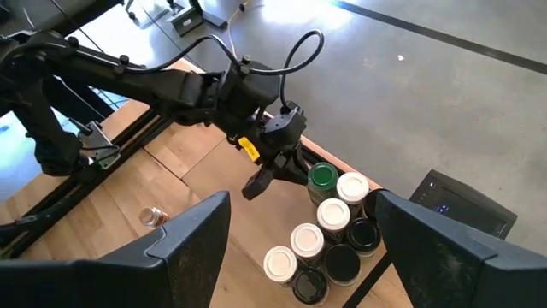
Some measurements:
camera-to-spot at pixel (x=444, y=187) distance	78.7 centimetres
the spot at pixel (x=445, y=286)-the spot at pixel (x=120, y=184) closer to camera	the spot at pixel (x=445, y=286)
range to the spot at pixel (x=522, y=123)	134.0 centimetres
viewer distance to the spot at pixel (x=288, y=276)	35.3 centimetres
